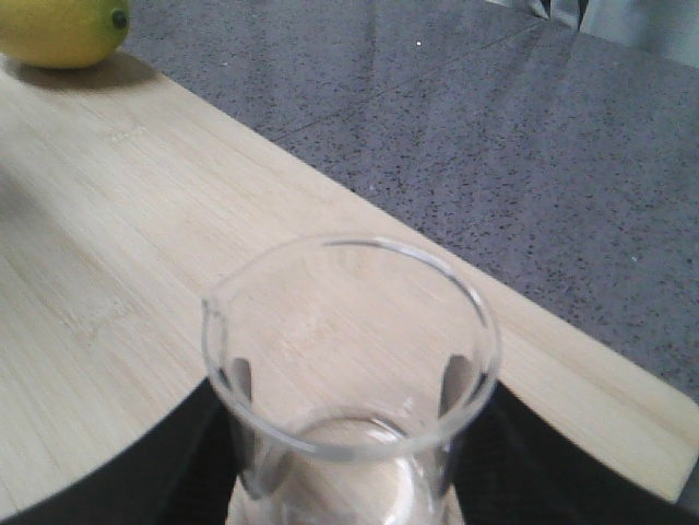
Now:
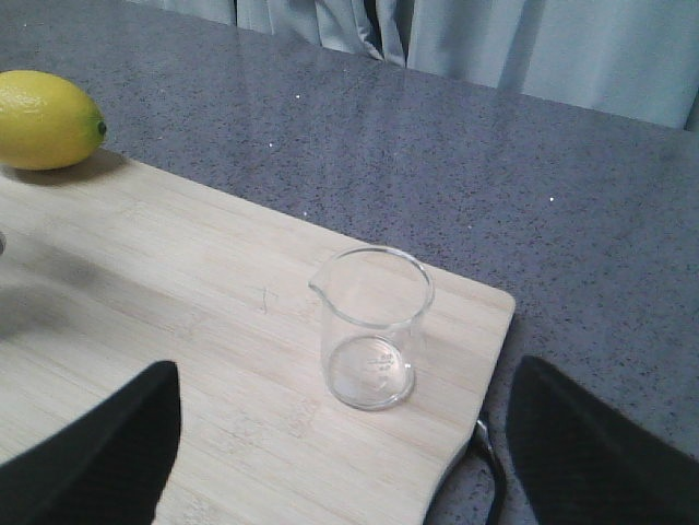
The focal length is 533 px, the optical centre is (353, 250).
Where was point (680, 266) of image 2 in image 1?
out of view
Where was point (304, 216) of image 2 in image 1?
[368, 191]
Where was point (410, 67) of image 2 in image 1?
[583, 30]
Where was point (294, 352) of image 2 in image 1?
hidden
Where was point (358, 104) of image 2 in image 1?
[498, 63]
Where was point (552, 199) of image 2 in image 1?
out of view
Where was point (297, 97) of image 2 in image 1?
[417, 44]
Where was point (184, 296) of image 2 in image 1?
[119, 270]
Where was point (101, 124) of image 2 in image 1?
[117, 13]
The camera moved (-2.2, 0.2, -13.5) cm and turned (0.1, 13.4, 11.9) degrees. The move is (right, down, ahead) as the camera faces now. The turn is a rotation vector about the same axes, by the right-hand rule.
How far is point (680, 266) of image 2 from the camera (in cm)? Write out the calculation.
Same point in image 1: out of view, so can't triangulate
Depth ≈ 36.9 cm
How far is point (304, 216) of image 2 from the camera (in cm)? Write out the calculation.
Same point in image 1: (368, 191)
Lens distortion: small
With the camera's turn undone = (368, 191) rotated by (-0.1, -13.4, -11.9) degrees = (230, 202)
Parallax in x = 230 - 304 = -74 px
Pixels from centre = 230 - 353 = -123 px
Depth = (focal length * move right - pixels from centre * move ahead) / parallax = (533 * (-2.2) - (-123) * (-13.5)) / (-74) = (-1172.6 - 1660.5) / (-74) = -2833.1 / (-74) = 38.3 cm
